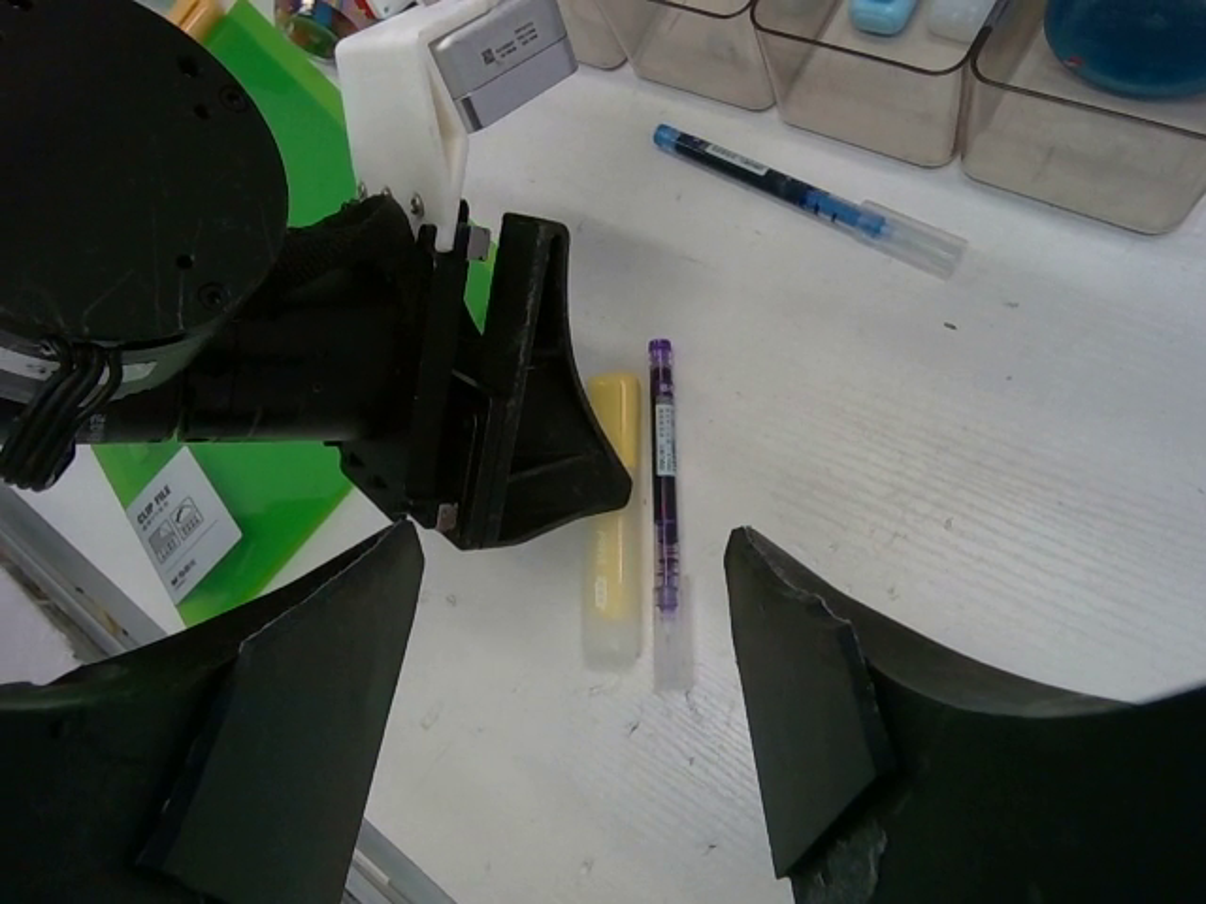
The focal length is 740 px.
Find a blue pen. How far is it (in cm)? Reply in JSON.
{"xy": [901, 236], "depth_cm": 28.3}
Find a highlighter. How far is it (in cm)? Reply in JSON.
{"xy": [613, 535], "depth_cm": 30.1}
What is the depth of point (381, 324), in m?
0.204
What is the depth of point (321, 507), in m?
0.367
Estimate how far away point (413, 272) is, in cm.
20.7
